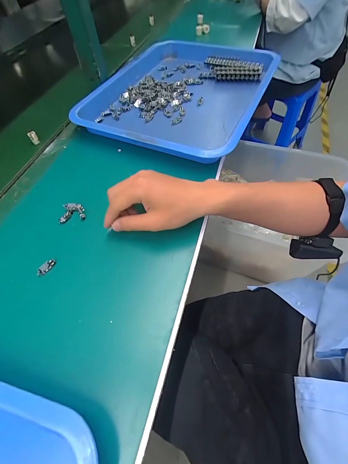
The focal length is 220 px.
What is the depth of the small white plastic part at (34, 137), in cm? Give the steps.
Opposite edges: (29, 131), (38, 144)
True span ≈ 3.3 cm
Span in pixels = √((38 - 29)² + (144 - 131)²) = 16 px
Depth = focal length × true span / span in pixels = 220 × 3.3 / 16 = 45.4 cm
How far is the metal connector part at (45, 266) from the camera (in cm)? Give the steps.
Opposite edges: (37, 275), (55, 259)
True span ≈ 3.3 cm
Span in pixels = √((55 - 37)² + (275 - 259)²) = 24 px
Depth = focal length × true span / span in pixels = 220 × 3.3 / 24 = 30.2 cm
